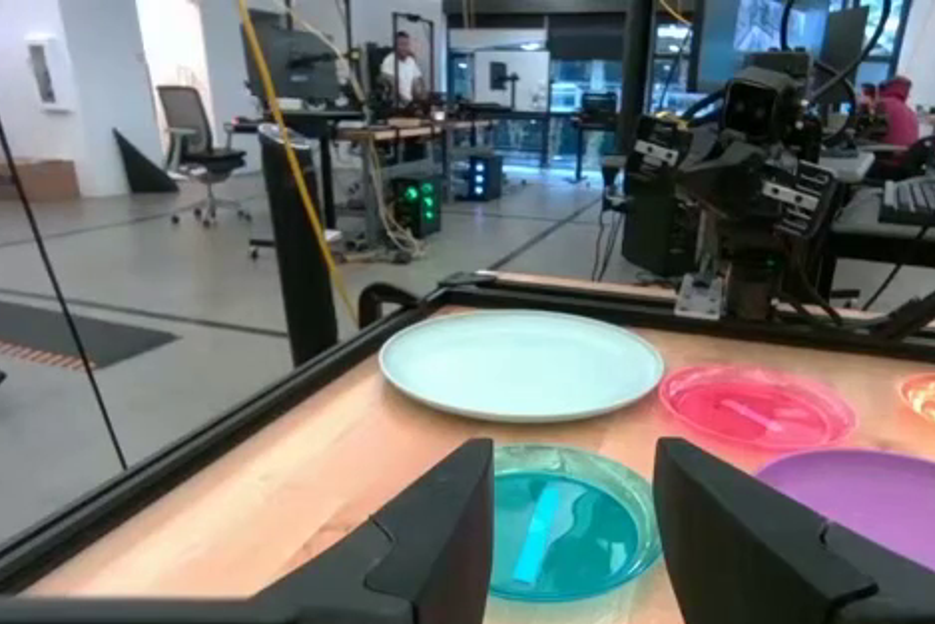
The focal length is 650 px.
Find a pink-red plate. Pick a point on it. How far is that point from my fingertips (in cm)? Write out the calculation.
Where the fingertips would meet: at (575, 478), depth ≈ 11.0 cm
Pink-red plate: at (756, 407), depth ≈ 55.7 cm
Forward = object depth - fingertip depth = 55.7 - 11.0 = 44.7 cm
Right of the fingertips ≈ 19.8 cm
Down from the fingertips ≈ 1.7 cm
Total distance = √(forward² + right² + down²) = √(44.7² + 19.8² + 1.7²) = 48.9 cm
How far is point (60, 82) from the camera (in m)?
5.582
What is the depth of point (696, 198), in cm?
51.7
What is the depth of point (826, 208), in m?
0.513
